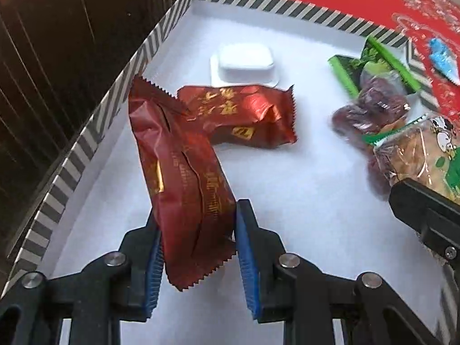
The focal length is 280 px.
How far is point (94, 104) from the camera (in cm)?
44.9
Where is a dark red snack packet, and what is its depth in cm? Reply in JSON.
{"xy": [192, 198], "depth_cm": 9.5}
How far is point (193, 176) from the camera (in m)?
0.098
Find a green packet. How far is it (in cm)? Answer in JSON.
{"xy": [377, 60], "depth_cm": 18.2}
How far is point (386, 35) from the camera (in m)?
0.205
